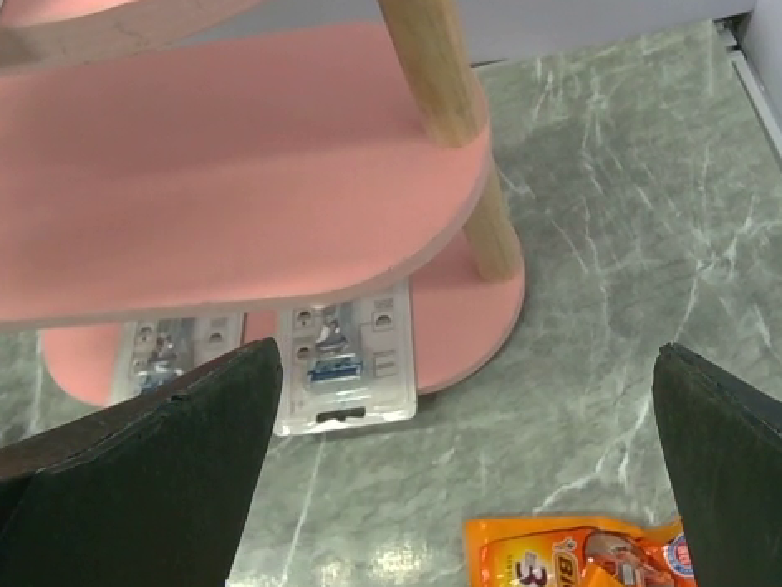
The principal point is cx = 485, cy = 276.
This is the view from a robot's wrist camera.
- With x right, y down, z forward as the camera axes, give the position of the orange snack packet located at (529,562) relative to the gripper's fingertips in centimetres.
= [3.3, 15.9, 25.4]
